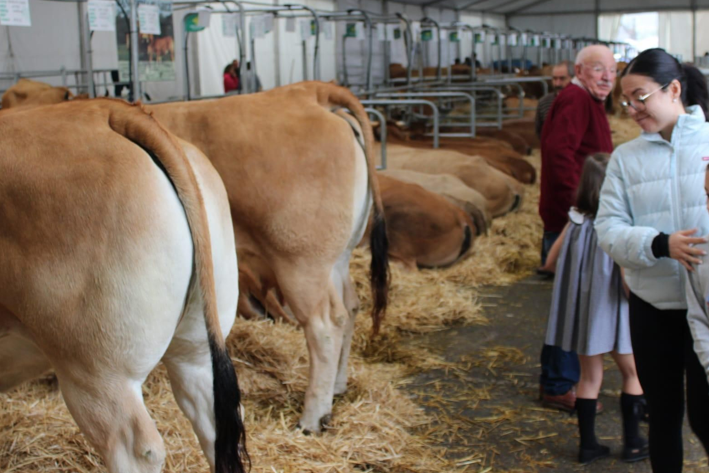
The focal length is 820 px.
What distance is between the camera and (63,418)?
11.9ft

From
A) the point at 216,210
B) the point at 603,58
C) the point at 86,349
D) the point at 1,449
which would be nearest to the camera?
the point at 86,349

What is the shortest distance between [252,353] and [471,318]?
5.97 feet

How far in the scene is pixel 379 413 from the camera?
13.3 ft

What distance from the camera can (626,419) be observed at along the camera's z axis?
3495mm

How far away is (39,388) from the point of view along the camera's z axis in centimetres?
412

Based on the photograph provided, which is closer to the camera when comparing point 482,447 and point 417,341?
point 482,447

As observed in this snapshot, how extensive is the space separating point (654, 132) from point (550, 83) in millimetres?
17894

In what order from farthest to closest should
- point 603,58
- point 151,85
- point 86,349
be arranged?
point 151,85, point 603,58, point 86,349

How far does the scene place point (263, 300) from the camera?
17.1ft

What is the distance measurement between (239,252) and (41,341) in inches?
73.2

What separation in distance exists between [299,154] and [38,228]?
1827mm

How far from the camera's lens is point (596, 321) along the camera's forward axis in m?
3.52

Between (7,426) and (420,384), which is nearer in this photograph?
(7,426)

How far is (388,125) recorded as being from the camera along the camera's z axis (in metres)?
11.3

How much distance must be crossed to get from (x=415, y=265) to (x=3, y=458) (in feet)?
13.2

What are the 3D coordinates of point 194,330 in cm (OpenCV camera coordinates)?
(-50, 29, 257)

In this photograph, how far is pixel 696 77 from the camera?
9.33 feet

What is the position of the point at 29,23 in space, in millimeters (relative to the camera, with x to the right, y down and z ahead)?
(-1922, -1261, 4834)

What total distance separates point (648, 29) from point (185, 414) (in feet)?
125

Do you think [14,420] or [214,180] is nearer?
[214,180]

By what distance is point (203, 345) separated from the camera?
264cm

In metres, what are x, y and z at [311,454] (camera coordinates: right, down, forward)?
(-0.19, 0.96, 3.63)
